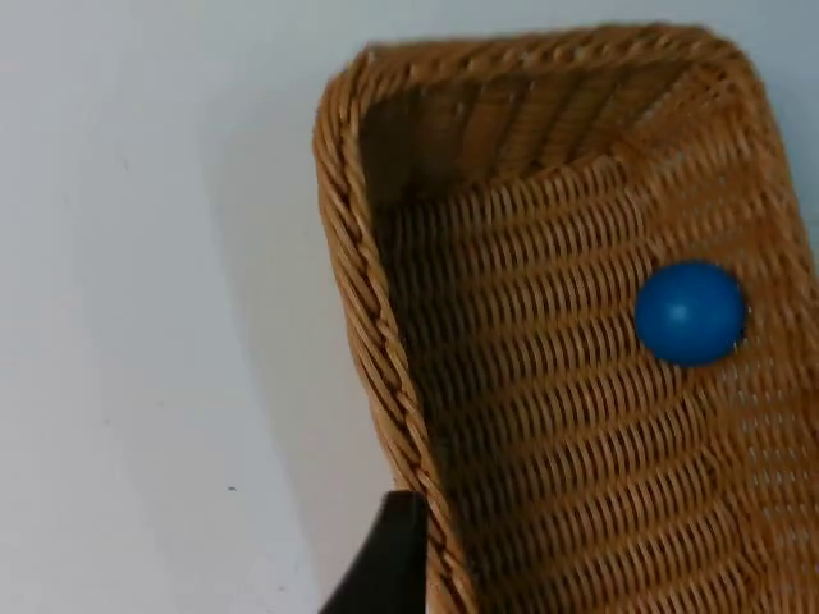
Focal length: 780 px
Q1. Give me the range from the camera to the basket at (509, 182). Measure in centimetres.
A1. 34.3 cm or so.

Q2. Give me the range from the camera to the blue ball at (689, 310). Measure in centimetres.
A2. 32.1 cm or so.

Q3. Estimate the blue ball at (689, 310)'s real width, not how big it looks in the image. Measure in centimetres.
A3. The blue ball at (689, 310): about 4.4 cm.

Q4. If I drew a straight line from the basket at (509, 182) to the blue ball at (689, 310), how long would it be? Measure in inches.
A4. 3.6 in

